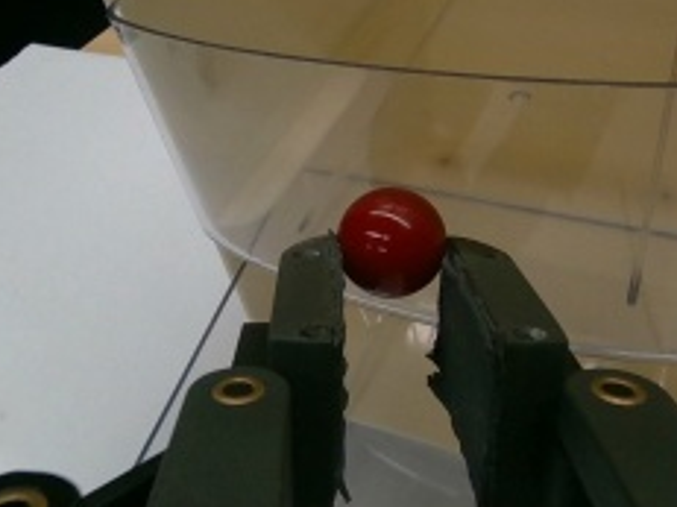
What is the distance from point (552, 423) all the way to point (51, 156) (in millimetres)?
381

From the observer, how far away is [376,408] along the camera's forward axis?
232mm

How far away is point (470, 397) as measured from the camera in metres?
0.085

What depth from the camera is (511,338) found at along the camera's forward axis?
7.5cm

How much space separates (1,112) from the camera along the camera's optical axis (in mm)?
438

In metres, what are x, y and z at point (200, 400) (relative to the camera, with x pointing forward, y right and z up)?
(0.067, -0.015, -0.016)

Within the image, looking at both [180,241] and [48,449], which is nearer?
[48,449]

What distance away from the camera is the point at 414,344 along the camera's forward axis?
242 mm

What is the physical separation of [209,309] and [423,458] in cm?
11.7

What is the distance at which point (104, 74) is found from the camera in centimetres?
44.9

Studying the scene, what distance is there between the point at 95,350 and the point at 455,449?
0.161 m

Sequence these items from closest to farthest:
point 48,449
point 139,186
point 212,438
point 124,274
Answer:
1. point 212,438
2. point 48,449
3. point 124,274
4. point 139,186

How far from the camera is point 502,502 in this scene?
0.079 metres

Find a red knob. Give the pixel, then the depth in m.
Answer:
[391, 241], 0.105 m

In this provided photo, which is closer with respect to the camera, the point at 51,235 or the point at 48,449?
the point at 48,449

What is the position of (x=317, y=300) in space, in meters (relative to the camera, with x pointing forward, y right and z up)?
(0.085, -0.003, -0.006)

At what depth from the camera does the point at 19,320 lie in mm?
299

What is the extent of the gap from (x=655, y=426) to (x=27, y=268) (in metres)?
0.322
